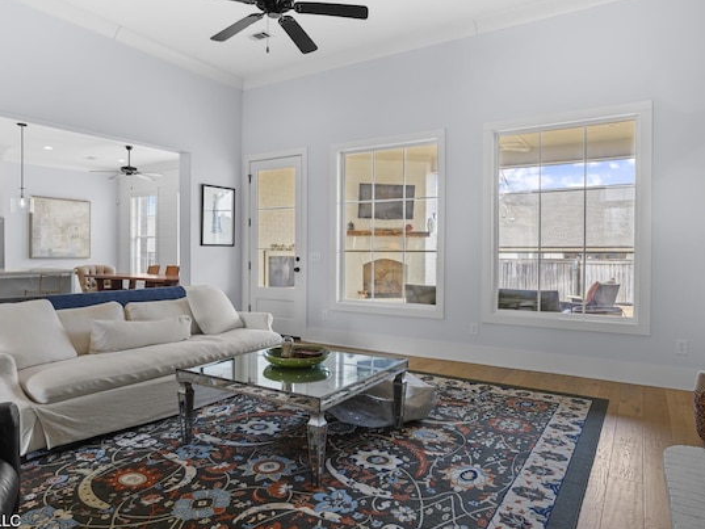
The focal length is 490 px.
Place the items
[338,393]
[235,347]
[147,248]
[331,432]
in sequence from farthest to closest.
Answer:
1. [147,248]
2. [235,347]
3. [331,432]
4. [338,393]

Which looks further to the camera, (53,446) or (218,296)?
(218,296)

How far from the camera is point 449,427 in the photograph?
311 centimetres

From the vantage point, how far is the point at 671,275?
13.5ft

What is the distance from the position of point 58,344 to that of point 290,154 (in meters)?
3.69

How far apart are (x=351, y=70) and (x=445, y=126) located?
137 cm

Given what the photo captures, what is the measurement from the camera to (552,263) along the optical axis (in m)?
4.68

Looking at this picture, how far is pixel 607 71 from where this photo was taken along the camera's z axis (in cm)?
432

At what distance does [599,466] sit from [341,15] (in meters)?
3.18

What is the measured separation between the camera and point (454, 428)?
3086mm

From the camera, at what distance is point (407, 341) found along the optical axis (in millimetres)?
5292

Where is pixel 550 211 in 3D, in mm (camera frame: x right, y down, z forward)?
(1825, -485, 4672)

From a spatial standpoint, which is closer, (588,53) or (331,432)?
(331,432)

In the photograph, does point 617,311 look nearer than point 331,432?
No

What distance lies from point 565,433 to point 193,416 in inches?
90.0

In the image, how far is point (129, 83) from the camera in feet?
16.5

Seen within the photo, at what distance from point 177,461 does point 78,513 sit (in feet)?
1.88

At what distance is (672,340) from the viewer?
162 inches

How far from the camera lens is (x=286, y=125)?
607 cm

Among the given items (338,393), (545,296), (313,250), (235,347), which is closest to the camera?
(338,393)

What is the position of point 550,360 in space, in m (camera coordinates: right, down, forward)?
(1.79, 0.87, 4.58)

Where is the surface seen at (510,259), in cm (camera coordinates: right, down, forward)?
(151, -5, 485)

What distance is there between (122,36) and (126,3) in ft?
1.83
